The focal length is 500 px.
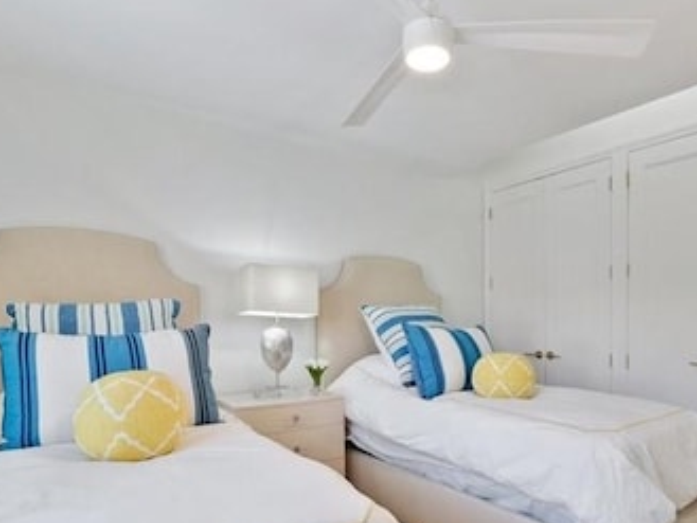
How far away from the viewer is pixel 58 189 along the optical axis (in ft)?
8.33

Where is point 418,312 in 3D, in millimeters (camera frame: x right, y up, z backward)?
(452, -341, -3122)

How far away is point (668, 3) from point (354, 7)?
1.18 m

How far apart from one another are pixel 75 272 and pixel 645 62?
284 cm

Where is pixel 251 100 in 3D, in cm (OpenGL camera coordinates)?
(-49, 81, -280)

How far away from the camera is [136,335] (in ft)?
5.99

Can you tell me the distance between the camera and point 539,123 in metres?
3.16

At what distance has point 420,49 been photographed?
167 centimetres

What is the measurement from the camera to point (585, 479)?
153 centimetres

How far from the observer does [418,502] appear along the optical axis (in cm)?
220

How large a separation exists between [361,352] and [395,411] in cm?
87

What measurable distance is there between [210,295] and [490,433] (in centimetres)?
171

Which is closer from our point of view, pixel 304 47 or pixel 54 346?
pixel 54 346

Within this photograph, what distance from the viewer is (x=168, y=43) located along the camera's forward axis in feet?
7.49

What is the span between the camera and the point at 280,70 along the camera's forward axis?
250 centimetres

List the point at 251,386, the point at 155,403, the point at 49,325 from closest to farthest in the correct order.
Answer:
the point at 155,403
the point at 49,325
the point at 251,386

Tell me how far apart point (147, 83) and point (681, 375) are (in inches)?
127

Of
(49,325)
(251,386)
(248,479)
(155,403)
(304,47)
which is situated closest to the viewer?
(248,479)

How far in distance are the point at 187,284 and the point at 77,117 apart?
939mm

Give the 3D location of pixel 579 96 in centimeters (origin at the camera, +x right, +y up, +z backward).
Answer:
(126, 86, -278)

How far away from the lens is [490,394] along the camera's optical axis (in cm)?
236

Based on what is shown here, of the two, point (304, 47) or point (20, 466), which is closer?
point (20, 466)
